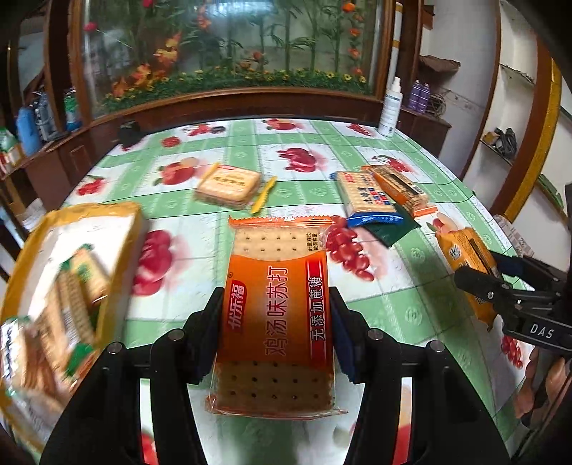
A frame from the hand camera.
closer to camera: pixel (x=184, y=126) or the counter near (x=393, y=286)? Tell me briefly.
Answer: The counter near (x=393, y=286) is in front.
How far away does pixel (x=362, y=248) sit from the point where this was shot (centimeters)? Tell me briefly.
Answer: Somewhere near 22.8 cm.
Need the closer of pixel (x=223, y=58) and the orange cracker packet near (x=277, y=311) to the camera. Tell me briefly.
Answer: Should be the orange cracker packet near (x=277, y=311).
